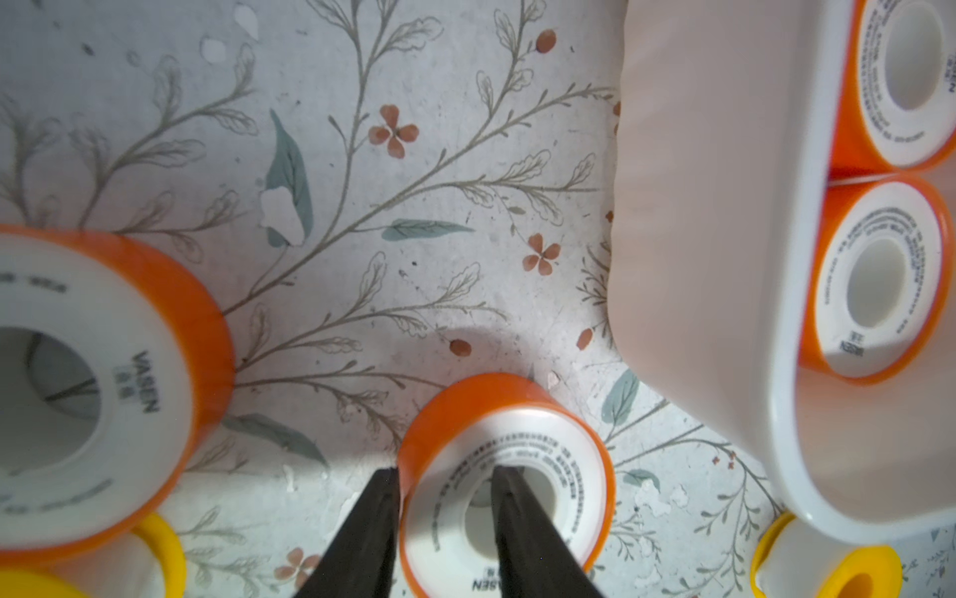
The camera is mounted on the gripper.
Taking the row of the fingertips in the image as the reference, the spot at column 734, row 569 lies below it.
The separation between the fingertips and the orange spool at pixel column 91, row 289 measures 3.9 inches.
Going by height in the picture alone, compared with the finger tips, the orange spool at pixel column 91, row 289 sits higher.
